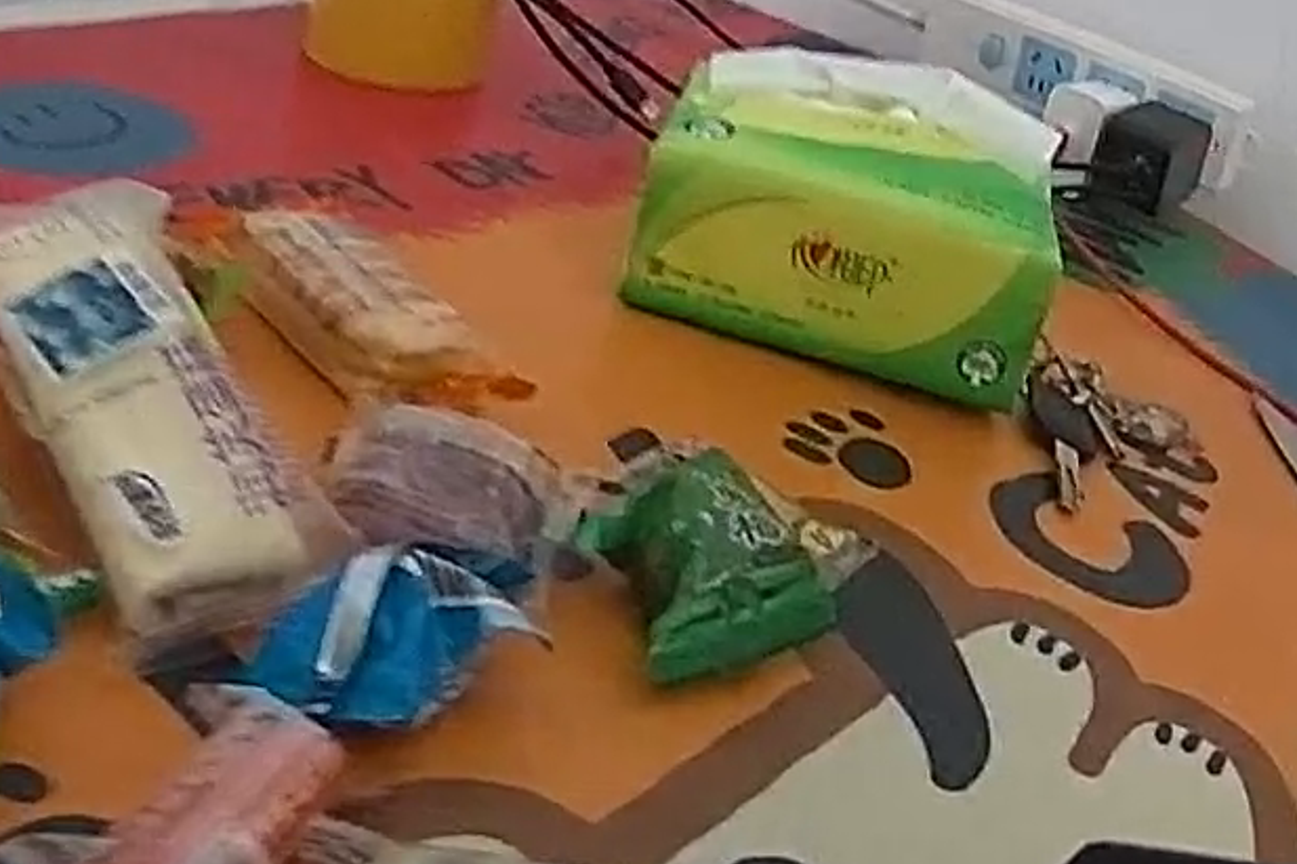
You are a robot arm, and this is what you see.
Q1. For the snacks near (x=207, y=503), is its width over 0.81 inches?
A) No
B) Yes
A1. B)

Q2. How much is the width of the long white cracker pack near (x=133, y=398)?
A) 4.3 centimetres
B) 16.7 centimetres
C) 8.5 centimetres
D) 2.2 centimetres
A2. A)

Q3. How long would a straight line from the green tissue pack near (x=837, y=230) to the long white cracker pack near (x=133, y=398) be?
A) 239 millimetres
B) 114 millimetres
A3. A)

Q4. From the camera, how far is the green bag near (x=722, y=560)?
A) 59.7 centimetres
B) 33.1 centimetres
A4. B)

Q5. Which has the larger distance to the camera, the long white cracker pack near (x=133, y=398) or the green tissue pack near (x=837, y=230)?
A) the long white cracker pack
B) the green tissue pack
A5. B)

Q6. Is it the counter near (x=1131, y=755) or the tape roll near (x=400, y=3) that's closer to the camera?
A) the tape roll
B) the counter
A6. B)

